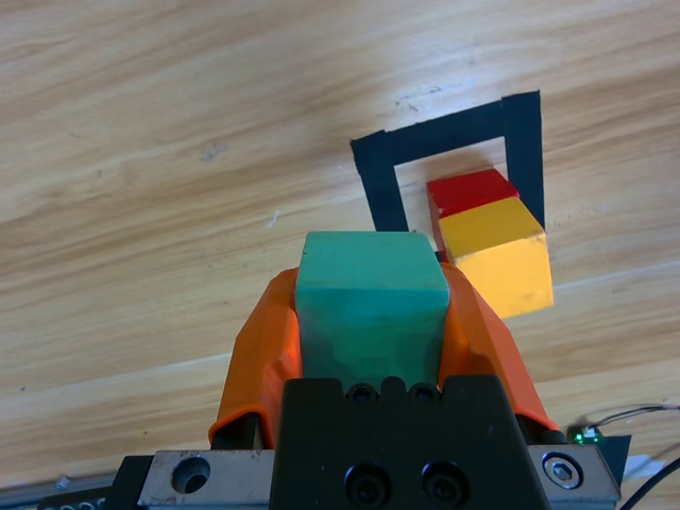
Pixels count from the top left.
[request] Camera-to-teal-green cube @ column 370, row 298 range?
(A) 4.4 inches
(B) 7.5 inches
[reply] A
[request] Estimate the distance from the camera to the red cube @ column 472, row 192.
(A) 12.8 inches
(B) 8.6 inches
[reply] B
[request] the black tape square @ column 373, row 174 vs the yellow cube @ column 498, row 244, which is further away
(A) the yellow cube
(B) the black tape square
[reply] B
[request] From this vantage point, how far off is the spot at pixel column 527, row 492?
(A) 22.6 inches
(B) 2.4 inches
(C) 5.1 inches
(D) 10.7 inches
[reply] B
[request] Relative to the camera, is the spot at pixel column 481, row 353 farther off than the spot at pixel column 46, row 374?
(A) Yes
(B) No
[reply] B
